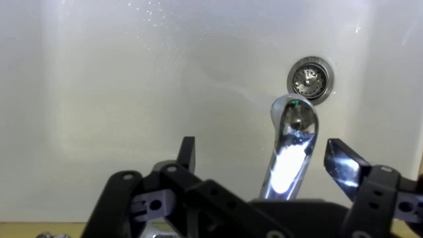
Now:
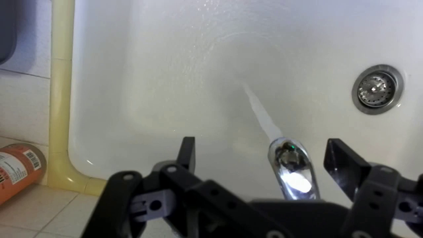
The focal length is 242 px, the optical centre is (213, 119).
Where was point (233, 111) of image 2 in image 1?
[174, 125]
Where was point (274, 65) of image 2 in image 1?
[207, 72]
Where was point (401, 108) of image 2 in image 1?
[336, 95]
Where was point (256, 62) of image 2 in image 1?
[189, 71]
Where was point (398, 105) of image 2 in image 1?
[333, 92]
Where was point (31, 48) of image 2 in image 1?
out of view
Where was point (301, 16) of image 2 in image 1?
[223, 20]
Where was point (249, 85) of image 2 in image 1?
[186, 95]
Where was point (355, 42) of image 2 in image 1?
[280, 39]
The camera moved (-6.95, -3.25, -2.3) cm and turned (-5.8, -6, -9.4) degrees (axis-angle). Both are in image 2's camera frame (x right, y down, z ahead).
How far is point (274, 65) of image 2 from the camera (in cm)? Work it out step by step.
Same point in image 1: (207, 72)
Lens distortion: small
Without the rotation = (207, 72) rotated by (5.8, 6, 9.4) degrees = (243, 48)
Disparity in x = 243 − 274 = -31 px
Pixels from centre = 243 − 213 = 30 px
Depth = (focal length × move right − pixels from centre × move ahead) ÷ disparity = (242 × (-6.95) − 30 × (-2.3)) ÷ (-31) = (-1681.9 − (-69)) ÷ (-31) = -1612.9 ÷ (-31) = 52.0 cm
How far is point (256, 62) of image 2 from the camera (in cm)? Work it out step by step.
Same point in image 1: (189, 71)
Lens distortion: small
Without the rotation = (189, 71) rotated by (5.8, 6, 9.4) degrees = (224, 44)
Disparity in x = 224 − 256 = -32 px
Pixels from centre = 224 − 213 = 11 px
Depth = (focal length × move right − pixels from centre × move ahead) ÷ disparity = (242 × (-6.95) − 11 × (-2.3)) ÷ (-32) = (-1681.9 − (-25.3)) ÷ (-32) = -1656.6 ÷ (-32) = 51.8 cm
